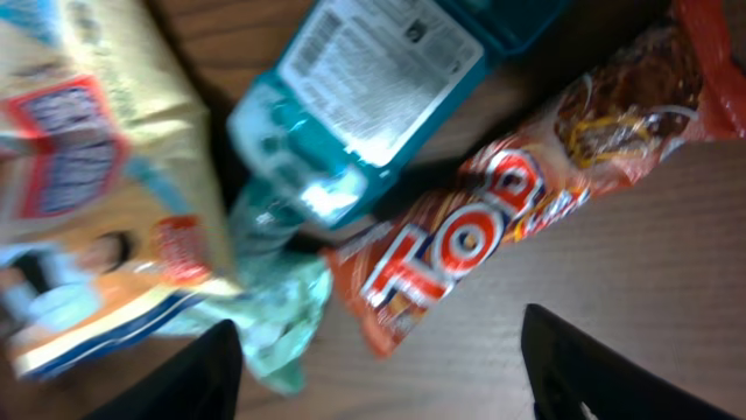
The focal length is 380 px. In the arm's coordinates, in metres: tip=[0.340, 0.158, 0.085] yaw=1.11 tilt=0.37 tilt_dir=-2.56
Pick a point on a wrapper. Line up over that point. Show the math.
Wrapper: at (661, 99)
Going straight down, the gripper lands at: (416, 265)
Gap right in the image ≈ 0.076 m
Gap up in the image ≈ 0.062 m
Image right, in the arm's axes = (cos(yaw), sin(yaw)) = (cos(1.11), sin(1.11)) = (0.445, 0.896)
Image up, in the arm's axes = (-sin(yaw), cos(yaw)) = (-0.896, 0.445)
Move = gap right · image right + gap up · image up = 0.076 · (0.445, 0.896) + 0.062 · (-0.896, 0.445) = (-0.022, 0.096) m
Target = tip + move = (0.340, 0.158) + (-0.022, 0.096) = (0.318, 0.254) m
Distance to move = √((-0.022)² + 0.096²) = 0.098 m
Lined up already (within 0.02 m)? 0.098 ≥ 0.02, so no
